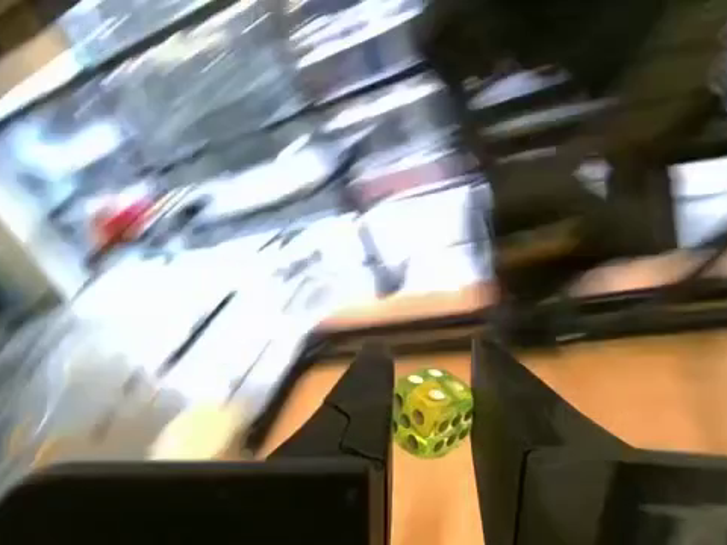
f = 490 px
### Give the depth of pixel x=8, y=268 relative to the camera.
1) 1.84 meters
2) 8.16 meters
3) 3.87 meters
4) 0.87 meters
3

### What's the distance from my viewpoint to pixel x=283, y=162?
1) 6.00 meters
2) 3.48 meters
2

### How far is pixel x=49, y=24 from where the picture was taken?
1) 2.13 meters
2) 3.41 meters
2

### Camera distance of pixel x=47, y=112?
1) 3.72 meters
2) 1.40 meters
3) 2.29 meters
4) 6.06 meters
1

